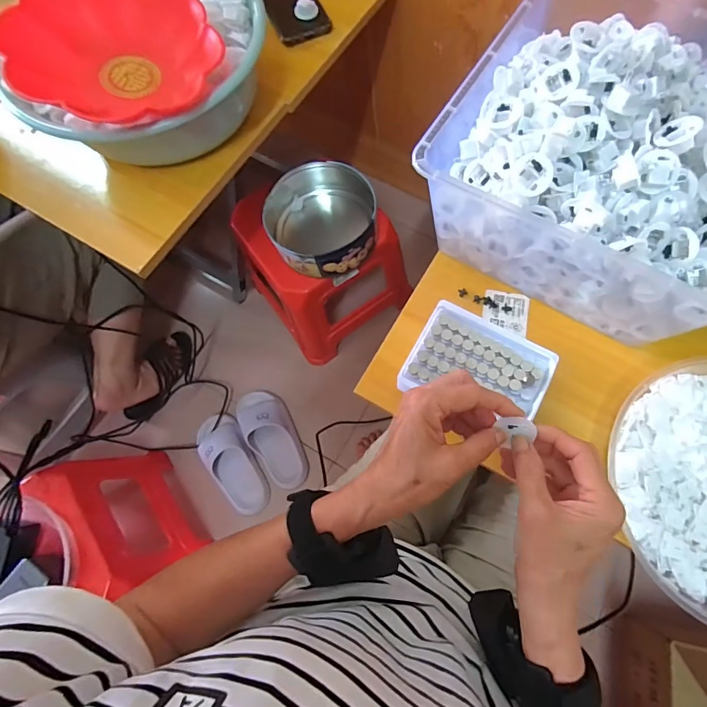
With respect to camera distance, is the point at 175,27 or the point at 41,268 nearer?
the point at 175,27

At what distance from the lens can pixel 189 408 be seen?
101.4 centimetres

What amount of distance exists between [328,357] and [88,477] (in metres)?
0.49

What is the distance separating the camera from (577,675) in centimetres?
25.0

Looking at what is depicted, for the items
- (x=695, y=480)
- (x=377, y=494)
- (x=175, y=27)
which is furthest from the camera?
(x=175, y=27)

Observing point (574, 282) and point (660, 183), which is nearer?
point (660, 183)

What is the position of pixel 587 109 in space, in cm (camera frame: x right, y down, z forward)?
(19.8, -20.5, 32.7)

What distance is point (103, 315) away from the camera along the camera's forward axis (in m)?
0.86

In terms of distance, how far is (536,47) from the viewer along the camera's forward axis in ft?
1.24

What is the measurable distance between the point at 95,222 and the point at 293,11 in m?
0.41

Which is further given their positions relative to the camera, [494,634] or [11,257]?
[11,257]

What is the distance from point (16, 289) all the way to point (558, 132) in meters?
0.79

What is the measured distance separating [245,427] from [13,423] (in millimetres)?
631

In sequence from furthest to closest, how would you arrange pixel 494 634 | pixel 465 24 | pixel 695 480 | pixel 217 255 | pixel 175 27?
pixel 217 255 → pixel 465 24 → pixel 175 27 → pixel 695 480 → pixel 494 634

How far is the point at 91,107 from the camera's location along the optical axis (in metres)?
0.48

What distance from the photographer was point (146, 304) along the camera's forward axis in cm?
91.1

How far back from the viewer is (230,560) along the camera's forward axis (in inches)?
11.65

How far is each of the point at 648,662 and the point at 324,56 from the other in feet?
3.56

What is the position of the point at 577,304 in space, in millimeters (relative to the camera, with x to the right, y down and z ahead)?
(226, -50, 393)

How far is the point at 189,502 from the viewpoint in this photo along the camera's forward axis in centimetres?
88.7

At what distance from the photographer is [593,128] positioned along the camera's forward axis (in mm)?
326

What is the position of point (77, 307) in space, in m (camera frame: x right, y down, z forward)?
(-0.492, -0.083, 0.801)

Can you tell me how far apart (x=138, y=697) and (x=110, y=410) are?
822 mm
